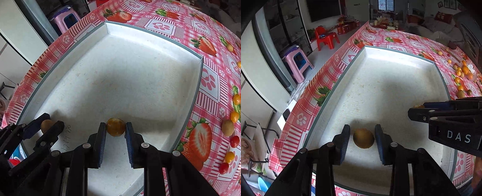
the shallow white tray at (151, 32) depth from viewpoint ... 6.0 in
extra depth of the strawberry tablecloth at (162, 26) over the round brown fruit at (47, 125) ... 3.7 in
point (105, 189) camera depth ... 3.9 in
viewer distance to the small orange fruit at (116, 127) ... 4.6 in
farther one between point (58, 114) and point (62, 162) ... Point (58, 114)
camera-to-point (135, 103) distance ... 5.5 in
